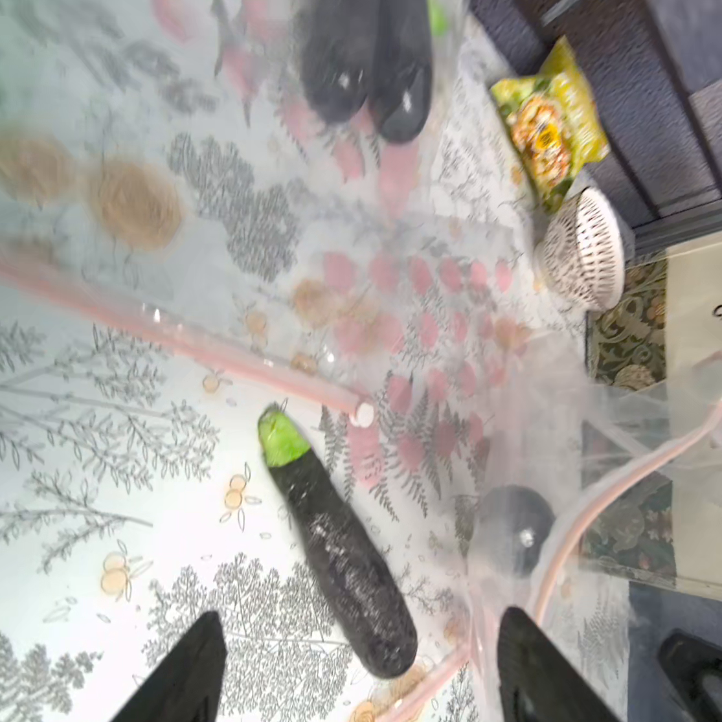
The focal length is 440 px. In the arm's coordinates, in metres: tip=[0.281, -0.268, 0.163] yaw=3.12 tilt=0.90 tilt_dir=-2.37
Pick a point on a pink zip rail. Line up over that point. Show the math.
Pink zip rail: at (416, 697)
Going straight down, the gripper lands at: (149, 529)
Error right in the image ~ 0.180 m
Error up in the image ~ -0.127 m
Image right, in the arm's axes = (cos(yaw), sin(yaw)) = (cos(3.12), sin(3.12)) = (-1.000, 0.022)
Image up, in the arm's axes = (-sin(yaw), cos(yaw)) = (-0.022, -1.000)
Move = error right * image right + error up * image up = 0.180 * (-1.000, 0.022) + (-0.127) * (-0.022, -1.000) = (-0.177, 0.131) m
Goal = tip + move = (0.281, -0.268) + (-0.177, 0.131) = (0.104, -0.137) m
Length of the move = sqrt((-0.177)**2 + 0.131**2) = 0.220 m
Lined up before the move (within 0.02 m)? 0.220 >= 0.02, so no
